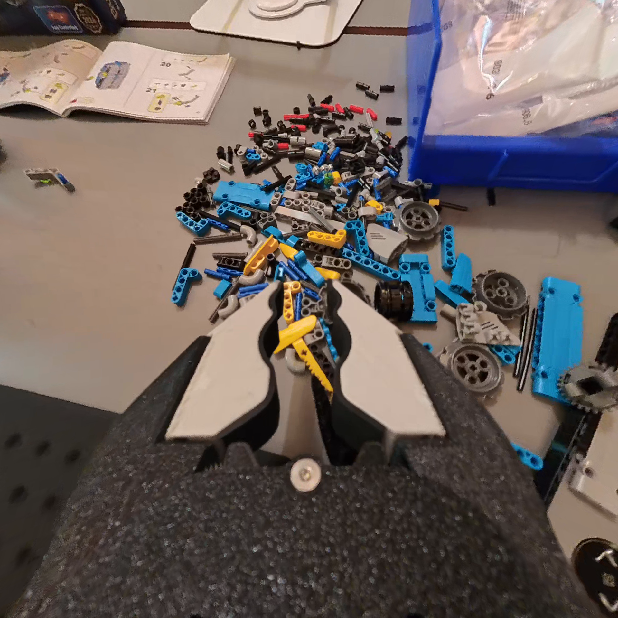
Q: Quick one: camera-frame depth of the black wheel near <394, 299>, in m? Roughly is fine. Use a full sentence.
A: Along the camera's viewing axis, the black wheel near <394, 299> is 0.17 m out.
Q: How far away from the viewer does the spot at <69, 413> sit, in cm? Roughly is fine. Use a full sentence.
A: The z-distance from the camera to the spot at <69, 413> is 17 cm.
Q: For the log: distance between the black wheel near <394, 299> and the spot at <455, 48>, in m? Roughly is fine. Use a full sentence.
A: A straight line from the black wheel near <394, 299> to the spot at <455, 48> would be 0.21 m long.
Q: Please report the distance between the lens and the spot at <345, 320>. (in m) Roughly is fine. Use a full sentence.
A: Looking through the camera, the spot at <345, 320> is about 0.10 m away.
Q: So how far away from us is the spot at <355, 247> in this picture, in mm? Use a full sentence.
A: From where the picture was taken, the spot at <355, 247> is about 223 mm away.
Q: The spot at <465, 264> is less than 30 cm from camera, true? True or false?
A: true
